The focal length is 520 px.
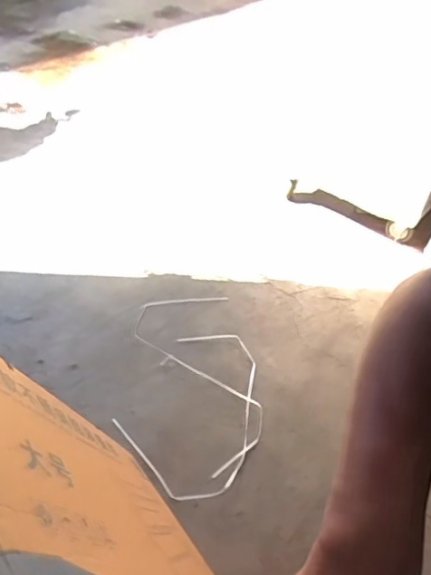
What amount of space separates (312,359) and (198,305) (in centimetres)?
48.6

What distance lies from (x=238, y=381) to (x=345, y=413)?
37.5 centimetres

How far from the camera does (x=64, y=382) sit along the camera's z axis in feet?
5.705

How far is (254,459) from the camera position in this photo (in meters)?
1.565

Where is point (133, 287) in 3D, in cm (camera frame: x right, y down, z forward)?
(-32.4, 0.2, 207.0)

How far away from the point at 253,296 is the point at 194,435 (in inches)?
26.42

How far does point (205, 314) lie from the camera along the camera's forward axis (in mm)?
2034

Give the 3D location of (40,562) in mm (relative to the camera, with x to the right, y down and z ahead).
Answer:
(-193, 303, 551)

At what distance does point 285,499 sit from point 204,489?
249mm

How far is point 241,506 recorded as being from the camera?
145.3 cm

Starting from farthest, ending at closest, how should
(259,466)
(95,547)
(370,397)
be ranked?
(259,466), (95,547), (370,397)

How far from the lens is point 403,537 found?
28.7 cm

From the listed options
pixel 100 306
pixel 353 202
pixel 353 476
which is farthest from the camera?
pixel 353 202

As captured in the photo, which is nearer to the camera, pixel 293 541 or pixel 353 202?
pixel 293 541

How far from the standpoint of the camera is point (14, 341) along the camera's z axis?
6.119 feet

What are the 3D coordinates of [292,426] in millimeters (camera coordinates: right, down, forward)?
(249, 451, 1681)

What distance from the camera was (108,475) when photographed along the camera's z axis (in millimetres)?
1059

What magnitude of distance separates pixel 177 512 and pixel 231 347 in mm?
696

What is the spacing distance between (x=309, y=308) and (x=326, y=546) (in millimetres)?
1881

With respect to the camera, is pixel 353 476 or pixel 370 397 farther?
pixel 370 397

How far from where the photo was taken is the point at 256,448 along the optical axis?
1.584m

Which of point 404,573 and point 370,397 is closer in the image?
point 404,573

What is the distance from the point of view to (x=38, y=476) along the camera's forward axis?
28.13 inches
